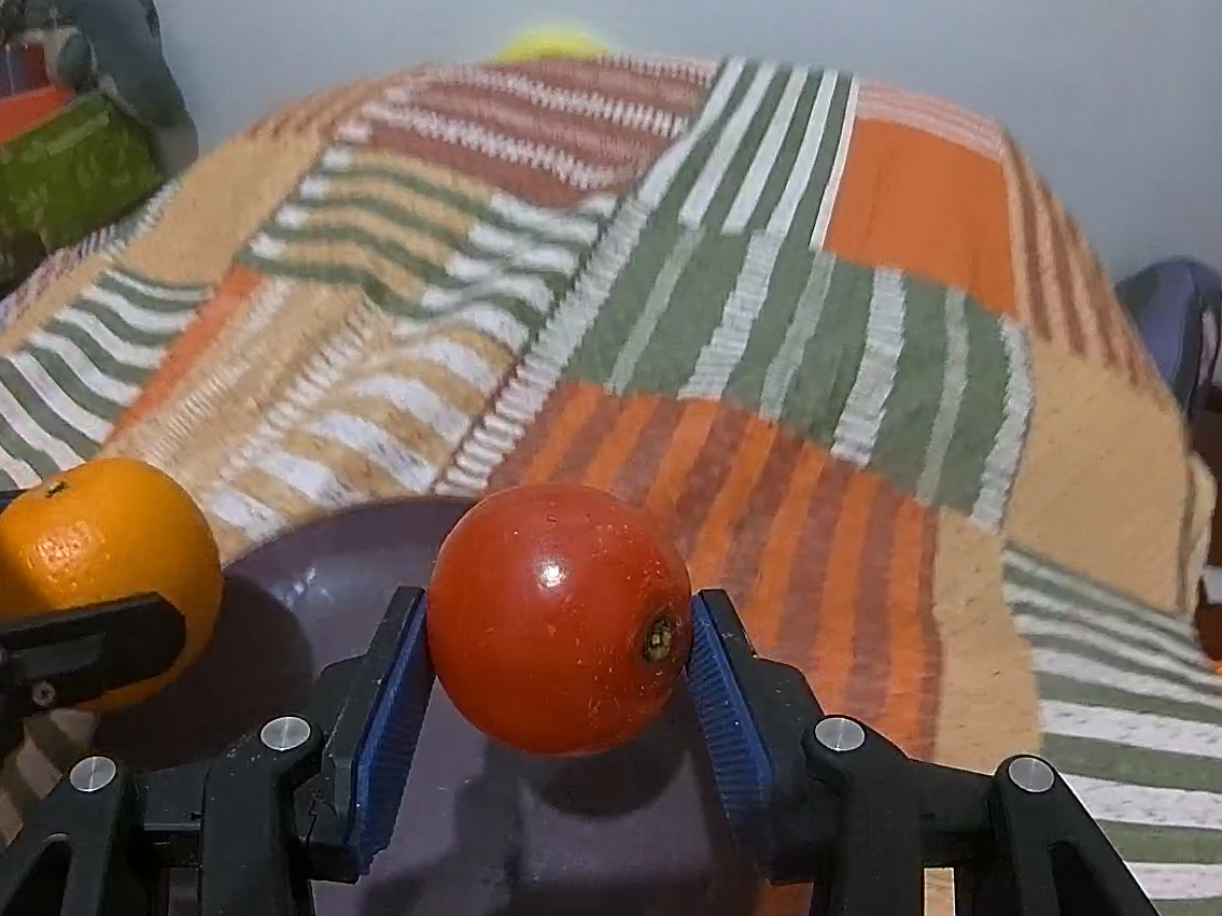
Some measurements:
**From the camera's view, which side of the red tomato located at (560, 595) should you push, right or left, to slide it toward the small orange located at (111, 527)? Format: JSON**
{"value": "right"}

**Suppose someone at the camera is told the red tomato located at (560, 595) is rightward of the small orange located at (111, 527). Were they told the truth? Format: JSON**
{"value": "yes"}

